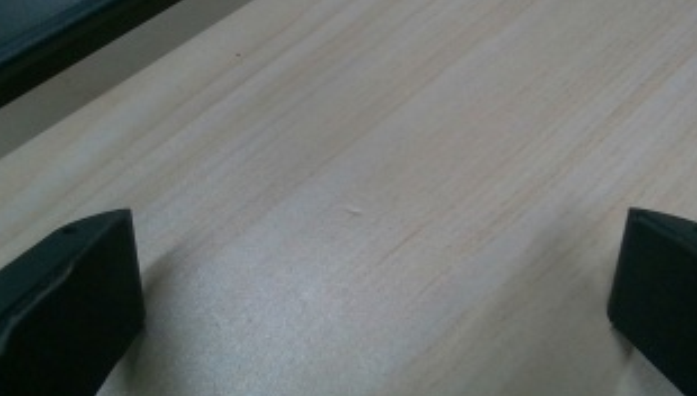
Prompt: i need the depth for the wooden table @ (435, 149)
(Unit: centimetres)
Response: ~14.5 centimetres

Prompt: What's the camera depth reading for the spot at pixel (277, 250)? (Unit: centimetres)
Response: ~13.2 centimetres

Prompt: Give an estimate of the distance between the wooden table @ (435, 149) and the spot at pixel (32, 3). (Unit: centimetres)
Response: ~13.8 centimetres

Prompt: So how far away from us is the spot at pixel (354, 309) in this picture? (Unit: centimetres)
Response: ~12.7 centimetres

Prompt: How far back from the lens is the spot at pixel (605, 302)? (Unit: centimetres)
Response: ~12.8 centimetres

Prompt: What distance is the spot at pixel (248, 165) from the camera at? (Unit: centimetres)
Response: ~14.2 centimetres

